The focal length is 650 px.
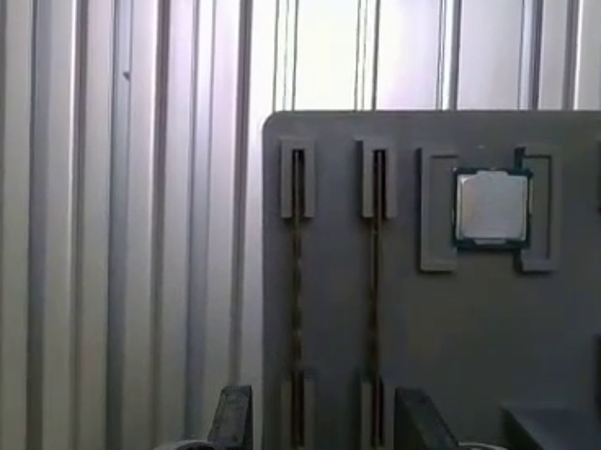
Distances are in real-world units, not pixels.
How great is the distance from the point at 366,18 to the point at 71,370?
0.22 m

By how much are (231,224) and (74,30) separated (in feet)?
0.40

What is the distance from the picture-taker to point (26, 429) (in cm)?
31.8

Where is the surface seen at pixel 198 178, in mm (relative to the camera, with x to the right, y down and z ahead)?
(-50, -23, 312)

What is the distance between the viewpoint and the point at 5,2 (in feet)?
1.00

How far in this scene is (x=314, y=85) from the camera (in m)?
0.31

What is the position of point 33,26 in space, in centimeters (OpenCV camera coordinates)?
(-13.0, -9.6, 30.5)

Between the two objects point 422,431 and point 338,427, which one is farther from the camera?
point 338,427

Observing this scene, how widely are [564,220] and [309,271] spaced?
0.404ft

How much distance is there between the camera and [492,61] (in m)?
0.31

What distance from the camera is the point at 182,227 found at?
0.31 metres

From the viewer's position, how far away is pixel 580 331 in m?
0.31

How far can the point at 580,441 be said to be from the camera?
28.0 cm

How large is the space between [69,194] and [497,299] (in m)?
0.21

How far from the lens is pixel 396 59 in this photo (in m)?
0.31

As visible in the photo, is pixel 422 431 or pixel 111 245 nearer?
pixel 422 431

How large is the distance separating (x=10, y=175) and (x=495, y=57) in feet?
0.79

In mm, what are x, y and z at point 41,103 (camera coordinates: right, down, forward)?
(-126, -59, 307)

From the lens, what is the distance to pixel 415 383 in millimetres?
313

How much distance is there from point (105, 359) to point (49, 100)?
0.13 metres

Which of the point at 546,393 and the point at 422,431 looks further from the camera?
the point at 546,393
